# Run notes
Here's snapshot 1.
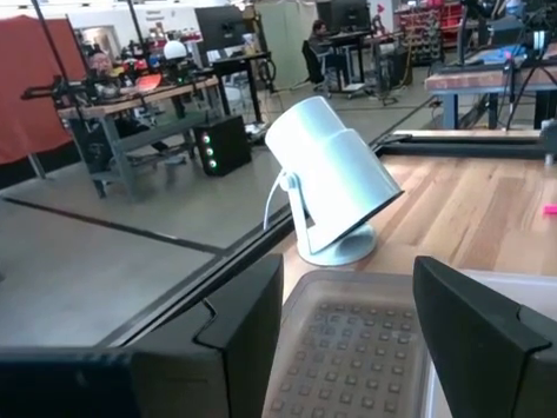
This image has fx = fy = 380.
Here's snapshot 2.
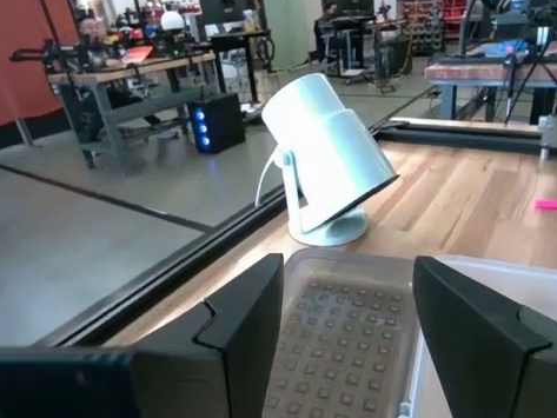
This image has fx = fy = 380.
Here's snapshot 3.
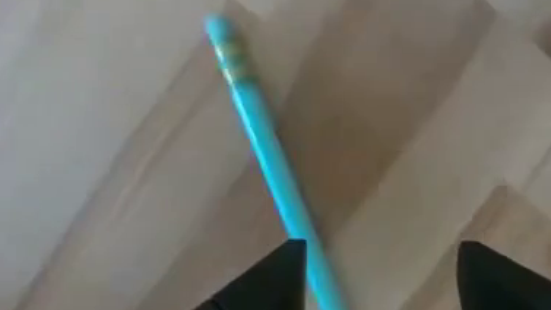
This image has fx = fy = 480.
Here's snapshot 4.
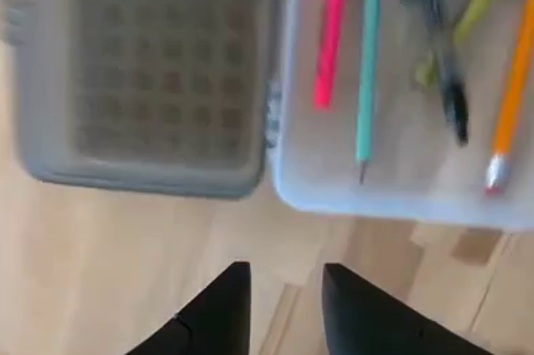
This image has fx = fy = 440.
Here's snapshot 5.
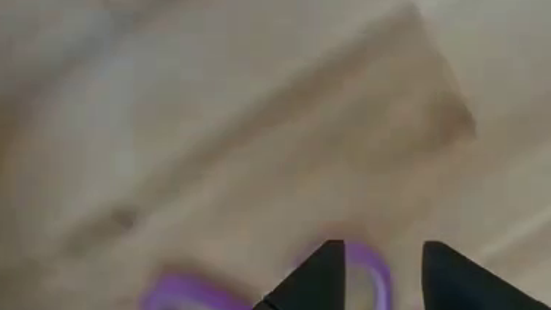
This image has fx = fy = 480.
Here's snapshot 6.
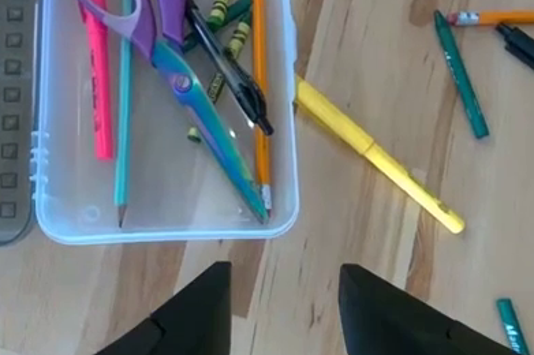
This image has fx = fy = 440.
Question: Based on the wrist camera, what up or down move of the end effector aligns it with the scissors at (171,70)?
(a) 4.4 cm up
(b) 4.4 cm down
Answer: (a) 4.4 cm up

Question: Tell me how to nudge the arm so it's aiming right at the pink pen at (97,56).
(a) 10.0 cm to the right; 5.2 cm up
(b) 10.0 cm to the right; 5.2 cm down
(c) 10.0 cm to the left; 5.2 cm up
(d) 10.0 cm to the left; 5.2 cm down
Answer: (c) 10.0 cm to the left; 5.2 cm up

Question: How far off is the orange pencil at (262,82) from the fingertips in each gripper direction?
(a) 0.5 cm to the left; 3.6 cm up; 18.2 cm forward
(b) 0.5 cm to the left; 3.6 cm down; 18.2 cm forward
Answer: (a) 0.5 cm to the left; 3.6 cm up; 18.2 cm forward

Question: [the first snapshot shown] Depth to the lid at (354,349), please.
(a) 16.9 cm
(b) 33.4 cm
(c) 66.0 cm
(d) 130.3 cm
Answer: (b) 33.4 cm

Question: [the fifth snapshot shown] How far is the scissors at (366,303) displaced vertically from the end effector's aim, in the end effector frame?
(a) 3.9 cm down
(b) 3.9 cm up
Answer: (a) 3.9 cm down

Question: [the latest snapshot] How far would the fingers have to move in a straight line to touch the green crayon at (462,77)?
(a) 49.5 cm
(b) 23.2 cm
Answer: (b) 23.2 cm

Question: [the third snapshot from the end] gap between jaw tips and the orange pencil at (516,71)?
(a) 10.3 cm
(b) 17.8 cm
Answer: (b) 17.8 cm

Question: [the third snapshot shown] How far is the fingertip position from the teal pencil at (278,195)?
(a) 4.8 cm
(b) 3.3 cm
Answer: (a) 4.8 cm

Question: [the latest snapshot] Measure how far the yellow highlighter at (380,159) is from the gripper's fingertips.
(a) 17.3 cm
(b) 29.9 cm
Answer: (a) 17.3 cm

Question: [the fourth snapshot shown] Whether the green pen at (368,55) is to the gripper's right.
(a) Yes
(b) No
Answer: (a) Yes

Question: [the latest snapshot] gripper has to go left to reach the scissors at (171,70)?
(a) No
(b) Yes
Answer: (b) Yes

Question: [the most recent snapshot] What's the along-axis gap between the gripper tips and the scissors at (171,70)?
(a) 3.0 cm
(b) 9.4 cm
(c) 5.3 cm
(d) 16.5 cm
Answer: (d) 16.5 cm

